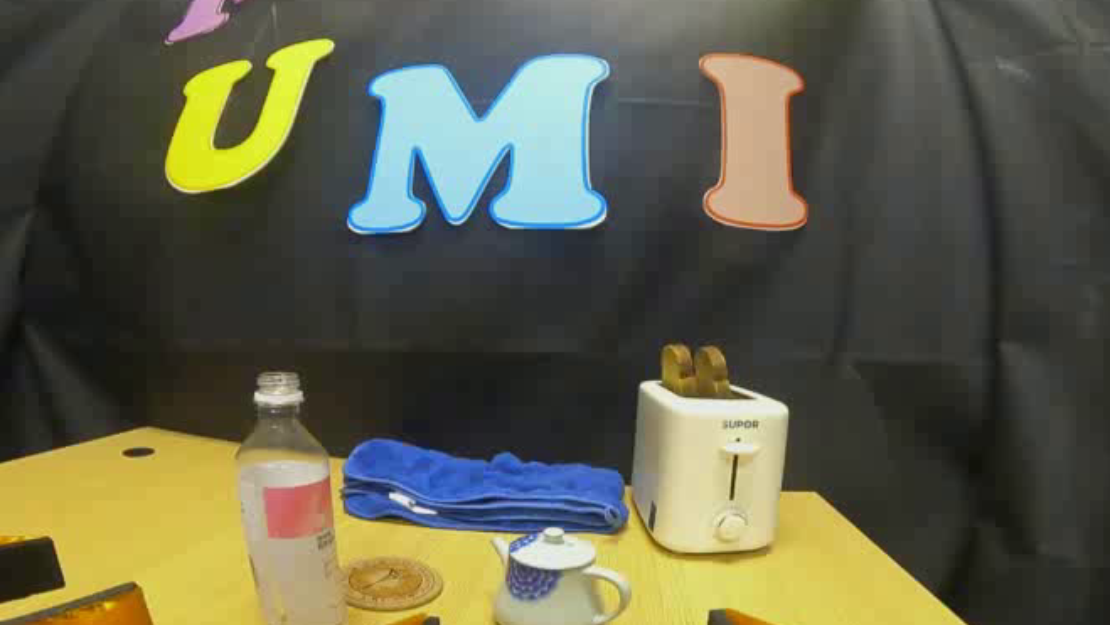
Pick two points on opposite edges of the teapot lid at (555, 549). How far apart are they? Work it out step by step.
True span ~ 5.8 cm
Edge pixels: (509, 549), (593, 549)
Span in pixels = 593 - 509 = 84 px
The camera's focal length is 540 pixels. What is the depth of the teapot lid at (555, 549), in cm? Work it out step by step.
Distance = focal length * true span / span in pixels = 540 * 5.8 / 84 = 37.3 cm
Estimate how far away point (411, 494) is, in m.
0.560
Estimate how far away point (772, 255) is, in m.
0.670
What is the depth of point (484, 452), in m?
0.722
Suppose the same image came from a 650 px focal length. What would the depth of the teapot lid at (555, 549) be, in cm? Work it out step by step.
Distance = focal length * true span / span in pixels = 650 * 5.8 / 84 = 44.9 cm
